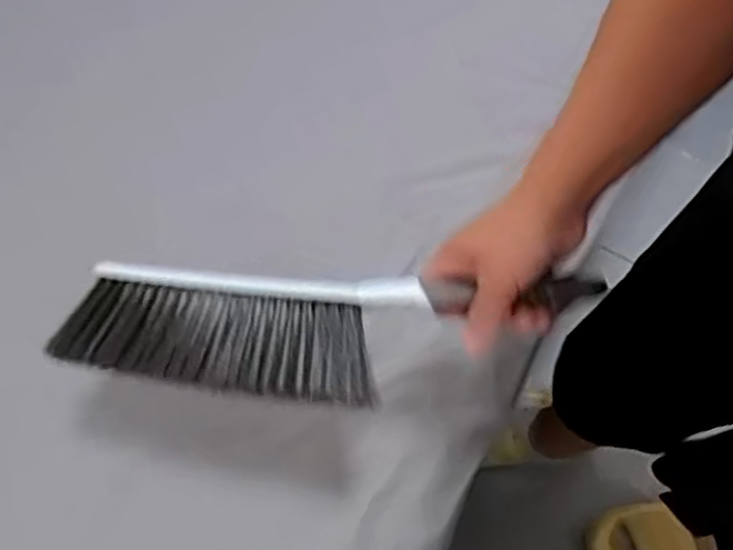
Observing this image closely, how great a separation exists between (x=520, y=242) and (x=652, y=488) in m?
0.741

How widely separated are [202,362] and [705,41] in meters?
0.368

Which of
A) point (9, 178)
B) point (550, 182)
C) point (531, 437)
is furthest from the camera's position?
point (531, 437)

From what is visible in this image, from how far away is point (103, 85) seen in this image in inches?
23.64

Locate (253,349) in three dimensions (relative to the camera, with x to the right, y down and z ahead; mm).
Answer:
(-75, 49, 494)

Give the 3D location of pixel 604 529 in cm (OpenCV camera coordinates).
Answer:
(33.1, 35.1, 102.5)

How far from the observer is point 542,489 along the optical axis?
103.3cm

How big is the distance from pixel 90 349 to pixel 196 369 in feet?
0.248

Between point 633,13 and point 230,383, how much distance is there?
0.338 m

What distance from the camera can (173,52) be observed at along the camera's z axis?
1.985ft

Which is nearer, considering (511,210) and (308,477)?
(511,210)

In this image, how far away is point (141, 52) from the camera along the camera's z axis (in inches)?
23.03

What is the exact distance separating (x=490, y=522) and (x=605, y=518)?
0.164 metres

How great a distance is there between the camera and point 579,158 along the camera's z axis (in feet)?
1.319

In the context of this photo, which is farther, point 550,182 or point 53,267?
point 53,267

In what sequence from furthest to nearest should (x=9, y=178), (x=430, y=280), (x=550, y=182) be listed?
(x=9, y=178) → (x=430, y=280) → (x=550, y=182)

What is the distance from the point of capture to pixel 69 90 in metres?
0.590

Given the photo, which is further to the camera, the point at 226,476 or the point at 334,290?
the point at 226,476

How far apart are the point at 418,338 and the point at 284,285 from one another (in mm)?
146

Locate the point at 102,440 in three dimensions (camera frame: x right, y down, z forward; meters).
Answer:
(-0.213, 0.133, 0.609)

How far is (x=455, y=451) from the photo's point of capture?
60.7cm

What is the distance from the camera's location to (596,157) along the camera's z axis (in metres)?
0.399

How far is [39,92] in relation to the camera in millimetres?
586
